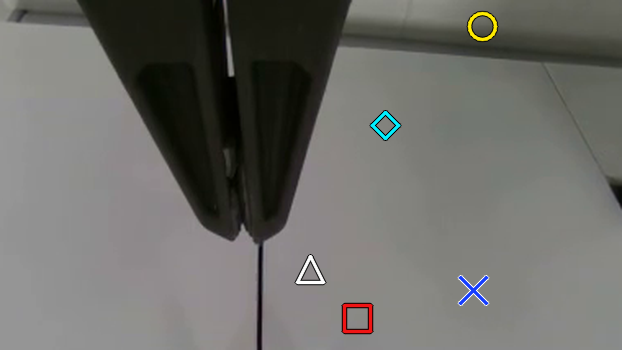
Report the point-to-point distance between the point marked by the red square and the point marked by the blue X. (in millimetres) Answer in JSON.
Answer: {"answer_mm": 115}
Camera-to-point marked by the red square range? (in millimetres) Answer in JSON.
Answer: {"answer_mm": 448}
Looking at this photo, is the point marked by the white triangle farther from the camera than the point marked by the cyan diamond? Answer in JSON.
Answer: {"answer": false}
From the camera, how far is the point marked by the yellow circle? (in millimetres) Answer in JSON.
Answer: {"answer_mm": 832}
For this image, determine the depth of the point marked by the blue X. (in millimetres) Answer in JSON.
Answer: {"answer_mm": 485}
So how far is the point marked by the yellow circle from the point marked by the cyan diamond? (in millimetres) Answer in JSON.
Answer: {"answer_mm": 313}
